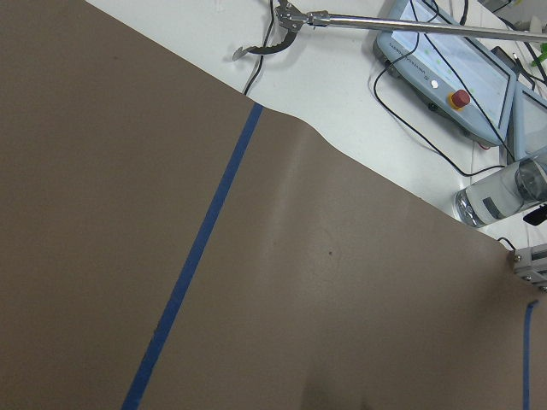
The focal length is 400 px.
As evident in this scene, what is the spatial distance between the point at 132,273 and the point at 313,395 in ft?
0.581

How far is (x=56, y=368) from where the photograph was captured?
259mm

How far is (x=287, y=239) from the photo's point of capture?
36.7 centimetres

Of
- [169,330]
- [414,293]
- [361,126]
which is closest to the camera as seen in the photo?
[169,330]

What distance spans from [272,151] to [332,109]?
24.1 cm

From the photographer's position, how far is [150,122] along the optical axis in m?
0.346

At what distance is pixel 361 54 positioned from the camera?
67.0 cm

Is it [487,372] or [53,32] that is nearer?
[53,32]

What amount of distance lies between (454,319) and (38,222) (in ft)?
1.317

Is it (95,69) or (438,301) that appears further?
(438,301)

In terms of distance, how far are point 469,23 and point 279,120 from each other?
0.707 meters

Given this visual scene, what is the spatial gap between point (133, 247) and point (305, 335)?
6.37 inches

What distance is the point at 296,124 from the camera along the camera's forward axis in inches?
16.33

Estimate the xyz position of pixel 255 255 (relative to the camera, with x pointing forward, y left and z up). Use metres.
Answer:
(0.348, 0.016, -0.042)

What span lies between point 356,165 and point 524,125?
520mm

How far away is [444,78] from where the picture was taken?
695mm

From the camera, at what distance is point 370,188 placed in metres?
0.433

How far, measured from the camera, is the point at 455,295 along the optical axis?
436 mm

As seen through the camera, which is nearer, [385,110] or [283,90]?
[283,90]

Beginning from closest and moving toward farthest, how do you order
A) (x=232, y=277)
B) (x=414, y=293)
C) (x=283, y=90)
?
(x=232, y=277) → (x=414, y=293) → (x=283, y=90)

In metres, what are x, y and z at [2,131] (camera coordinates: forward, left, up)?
(0.291, 0.200, 0.056)

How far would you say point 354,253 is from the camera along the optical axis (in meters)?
0.395

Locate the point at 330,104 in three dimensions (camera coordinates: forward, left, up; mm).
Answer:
(598, -85, 155)
